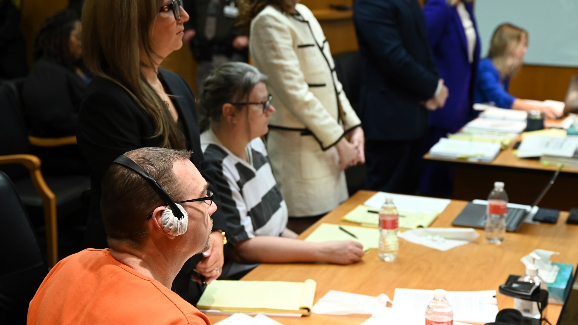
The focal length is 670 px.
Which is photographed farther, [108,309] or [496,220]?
[496,220]

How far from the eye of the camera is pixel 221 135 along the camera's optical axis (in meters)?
2.11

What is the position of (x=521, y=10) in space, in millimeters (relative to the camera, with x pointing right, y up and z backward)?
(1980, 1298, -5662)

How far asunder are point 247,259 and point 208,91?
538 mm

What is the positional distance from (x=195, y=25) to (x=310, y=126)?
2.93 meters

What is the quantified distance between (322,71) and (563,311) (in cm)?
143

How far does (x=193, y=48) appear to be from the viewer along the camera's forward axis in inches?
212

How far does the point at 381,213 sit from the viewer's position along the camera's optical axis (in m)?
2.09

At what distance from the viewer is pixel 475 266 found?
198cm

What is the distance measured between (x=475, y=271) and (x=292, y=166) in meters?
1.00

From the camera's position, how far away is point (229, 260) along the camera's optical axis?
2082 mm

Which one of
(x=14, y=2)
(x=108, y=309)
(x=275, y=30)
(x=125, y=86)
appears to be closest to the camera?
(x=108, y=309)

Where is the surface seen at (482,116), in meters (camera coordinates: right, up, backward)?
(1.16, 0.27, -4.00)

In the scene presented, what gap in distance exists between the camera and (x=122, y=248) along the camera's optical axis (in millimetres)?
1089

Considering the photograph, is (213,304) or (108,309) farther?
(213,304)

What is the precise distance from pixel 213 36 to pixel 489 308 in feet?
12.9

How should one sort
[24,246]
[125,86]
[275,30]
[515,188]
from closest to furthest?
[125,86]
[24,246]
[275,30]
[515,188]

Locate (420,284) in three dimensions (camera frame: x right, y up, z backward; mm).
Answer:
(364, -339, -1846)

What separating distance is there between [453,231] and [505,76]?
2.50 m

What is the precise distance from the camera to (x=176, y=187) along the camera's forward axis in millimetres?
1102

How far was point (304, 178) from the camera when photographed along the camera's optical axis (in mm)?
2712

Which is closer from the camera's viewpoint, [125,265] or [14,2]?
[125,265]

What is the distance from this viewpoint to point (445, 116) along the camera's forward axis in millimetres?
3887
